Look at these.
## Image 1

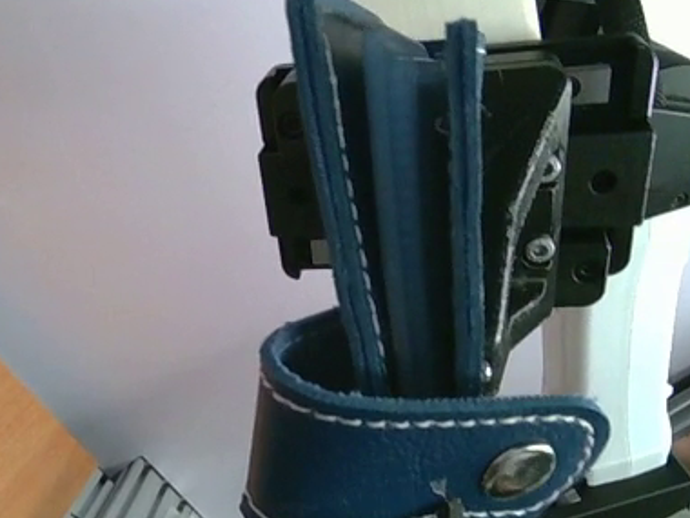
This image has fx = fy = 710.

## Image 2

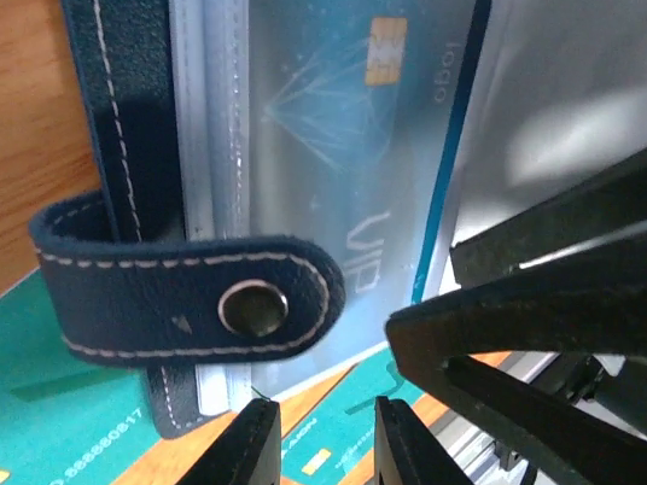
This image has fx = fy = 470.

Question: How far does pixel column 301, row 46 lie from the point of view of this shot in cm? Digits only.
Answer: 7.3

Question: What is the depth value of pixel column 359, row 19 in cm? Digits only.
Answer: 7.7

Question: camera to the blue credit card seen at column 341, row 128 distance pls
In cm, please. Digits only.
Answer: 8.5

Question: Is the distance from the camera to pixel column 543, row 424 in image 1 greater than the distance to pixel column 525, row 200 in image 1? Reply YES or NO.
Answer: NO

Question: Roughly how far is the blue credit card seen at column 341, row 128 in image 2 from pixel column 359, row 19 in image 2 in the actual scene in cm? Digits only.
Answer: 1.8

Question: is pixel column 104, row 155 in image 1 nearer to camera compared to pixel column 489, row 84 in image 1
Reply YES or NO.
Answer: NO

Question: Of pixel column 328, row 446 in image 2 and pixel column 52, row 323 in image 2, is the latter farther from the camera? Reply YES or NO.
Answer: NO

